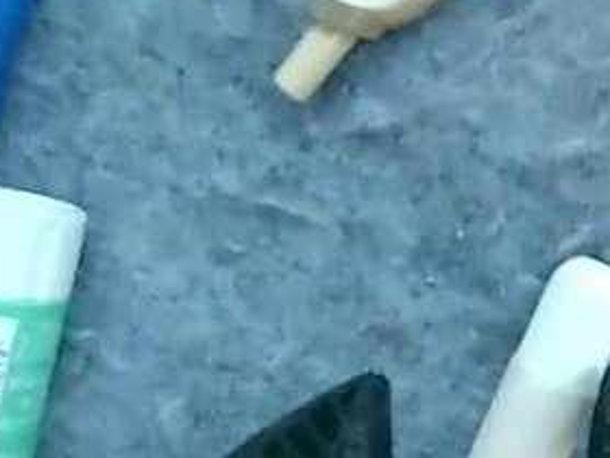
Operator: From the camera, how far is pixel column 295, row 430 (centimetres)? Number only.
Robot: 11.6
Operator: From the camera, how far is pixel column 478, row 432 (centimetres)? Number only.
Robot: 13.2
Operator: From the camera, how far is pixel column 576, row 304 (centimetres)? Number only.
Robot: 12.5
Operator: From the camera, how far is pixel column 120, row 225 (centimetres)? Number only.
Robot: 14.7
Operator: From the camera, how far is pixel column 460, row 415 (centimetres)? Number only.
Robot: 13.3
Operator: From the camera, how far is pixel column 338, row 160 (centimetres)? Number only.
Robot: 13.8
Operator: What's the distance to pixel column 194, row 153 from the camera position (centimetres)? Number only.
Robot: 14.4
Operator: Length of the straight line joining pixel column 576, row 304 and pixel column 295, row 430 (centimetres)? Number only.
Robot: 4.0
